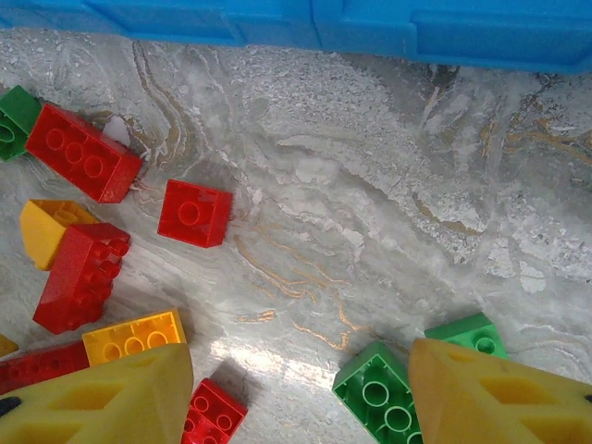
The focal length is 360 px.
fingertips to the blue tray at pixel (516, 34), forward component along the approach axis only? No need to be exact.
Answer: About 3 in, forward only.
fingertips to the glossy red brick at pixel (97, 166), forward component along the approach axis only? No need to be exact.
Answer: About 5 in, forward only.
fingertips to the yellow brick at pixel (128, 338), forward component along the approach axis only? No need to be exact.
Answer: About 4 in, forward only.
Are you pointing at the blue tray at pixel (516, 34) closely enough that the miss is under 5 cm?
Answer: No
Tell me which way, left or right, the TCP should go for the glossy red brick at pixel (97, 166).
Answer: The glossy red brick at pixel (97, 166)? left.
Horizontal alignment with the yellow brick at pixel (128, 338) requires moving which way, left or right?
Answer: Hmm, left.
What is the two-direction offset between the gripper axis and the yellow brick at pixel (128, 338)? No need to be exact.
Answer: Go 4 in to the left and 3 in down.
